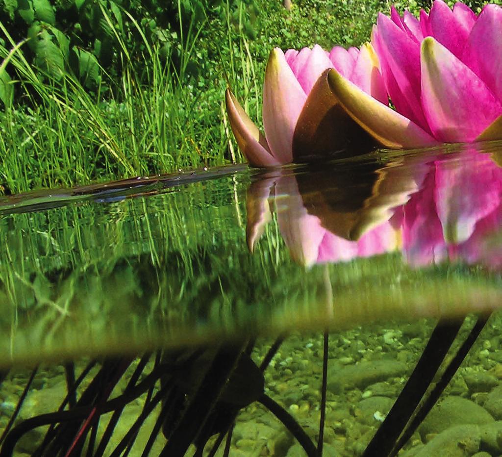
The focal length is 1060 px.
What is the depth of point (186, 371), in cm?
30.2
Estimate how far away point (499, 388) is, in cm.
29.2
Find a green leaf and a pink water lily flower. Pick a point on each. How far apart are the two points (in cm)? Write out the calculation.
Green leaf: pixel (49, 56), depth ≈ 192.2 cm
Pink water lily flower: pixel (306, 105), depth ≈ 59.0 cm
Difference across the image ≈ 46.5 cm
Depth difference = 192.2 - 59.0 = 133.2 cm
Distance = sqrt(difference across the image^2 + depth difference^2) = sqrt(46.5^2 + 133.2^2) = 141.1 cm
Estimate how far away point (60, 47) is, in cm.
193.6
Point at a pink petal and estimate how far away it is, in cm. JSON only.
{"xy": [400, 68], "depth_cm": 58.7}
